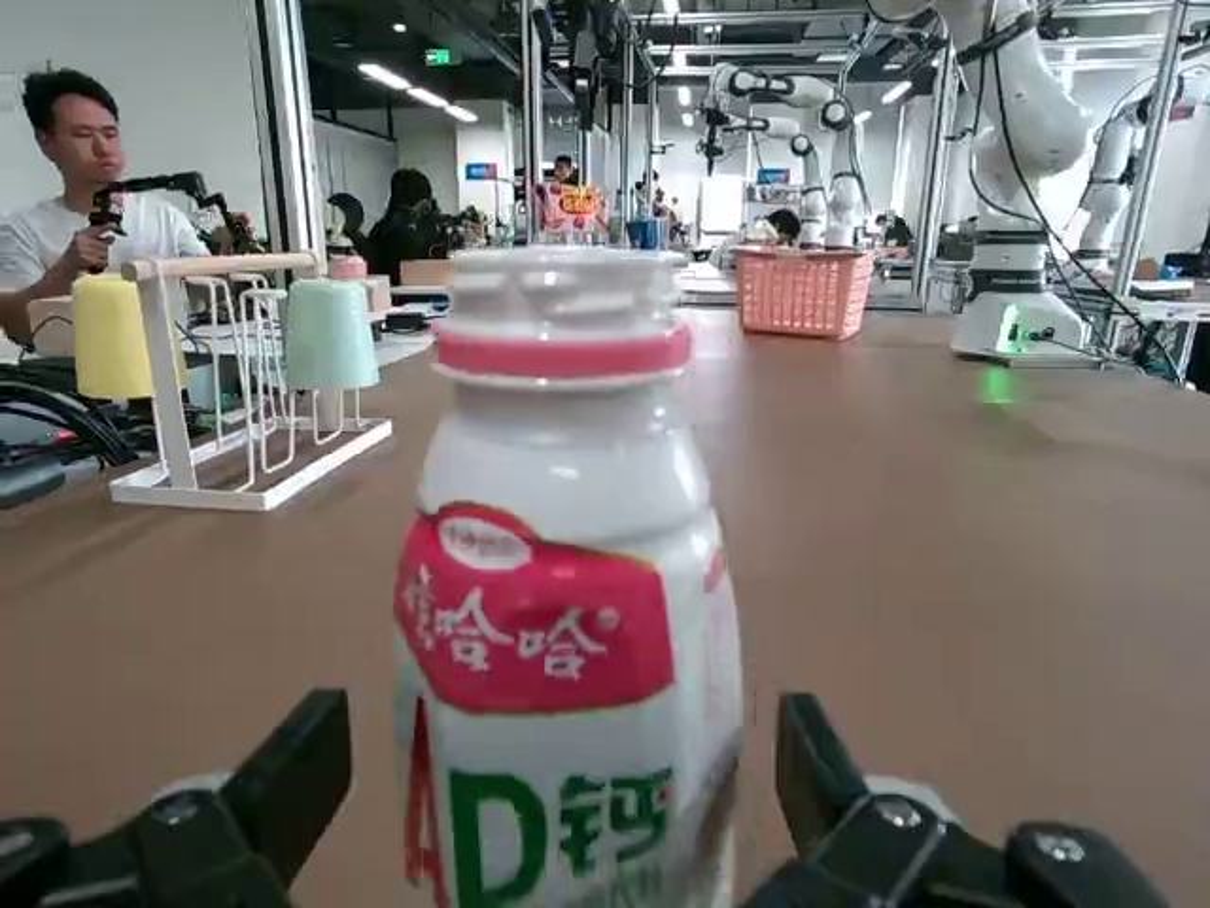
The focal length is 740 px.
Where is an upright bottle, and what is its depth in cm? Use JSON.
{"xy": [562, 627], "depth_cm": 10.0}
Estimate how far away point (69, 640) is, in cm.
37.1
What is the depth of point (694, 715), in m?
0.112
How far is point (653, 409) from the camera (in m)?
0.105
